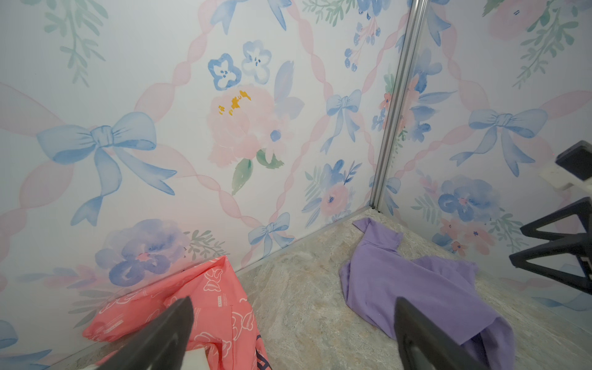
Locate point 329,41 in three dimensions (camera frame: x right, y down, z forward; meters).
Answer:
(0.092, -0.339, 0.505)

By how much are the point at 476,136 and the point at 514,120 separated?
0.08 m

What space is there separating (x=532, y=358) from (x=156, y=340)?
676 millimetres

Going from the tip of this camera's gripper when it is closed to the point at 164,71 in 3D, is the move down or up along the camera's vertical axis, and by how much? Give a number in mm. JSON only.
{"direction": "up", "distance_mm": 236}

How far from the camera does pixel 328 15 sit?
478 mm

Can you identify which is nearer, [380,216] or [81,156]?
[81,156]

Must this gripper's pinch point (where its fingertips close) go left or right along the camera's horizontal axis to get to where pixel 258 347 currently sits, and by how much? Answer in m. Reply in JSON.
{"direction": "left", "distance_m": 0.060}

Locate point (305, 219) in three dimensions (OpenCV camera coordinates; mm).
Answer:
(45, 95, 695)

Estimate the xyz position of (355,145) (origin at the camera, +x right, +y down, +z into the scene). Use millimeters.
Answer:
(218, -141, 706)

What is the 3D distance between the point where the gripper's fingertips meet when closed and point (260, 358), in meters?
0.36

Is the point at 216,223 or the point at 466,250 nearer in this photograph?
the point at 216,223

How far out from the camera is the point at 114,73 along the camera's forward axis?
0.31m

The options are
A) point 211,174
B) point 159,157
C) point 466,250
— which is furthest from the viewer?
point 466,250

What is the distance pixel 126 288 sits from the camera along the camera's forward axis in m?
0.43

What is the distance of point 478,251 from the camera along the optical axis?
645 mm

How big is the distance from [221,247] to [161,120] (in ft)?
1.02

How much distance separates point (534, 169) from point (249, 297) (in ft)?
2.49

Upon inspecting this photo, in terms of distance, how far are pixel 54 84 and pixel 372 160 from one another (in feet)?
2.69

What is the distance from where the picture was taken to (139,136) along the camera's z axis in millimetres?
356

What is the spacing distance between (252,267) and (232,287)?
197 mm

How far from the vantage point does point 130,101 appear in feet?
1.10

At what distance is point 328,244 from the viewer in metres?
0.67

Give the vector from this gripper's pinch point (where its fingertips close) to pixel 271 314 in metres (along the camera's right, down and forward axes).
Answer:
(-0.045, 0.216, 0.377)

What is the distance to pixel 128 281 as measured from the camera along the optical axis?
1.409ft

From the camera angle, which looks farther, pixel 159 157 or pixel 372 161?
pixel 372 161

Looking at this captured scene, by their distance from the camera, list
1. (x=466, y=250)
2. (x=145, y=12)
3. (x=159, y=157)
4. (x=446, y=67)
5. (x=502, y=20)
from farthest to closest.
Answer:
(x=466, y=250), (x=446, y=67), (x=502, y=20), (x=159, y=157), (x=145, y=12)

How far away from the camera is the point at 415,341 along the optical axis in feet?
0.25
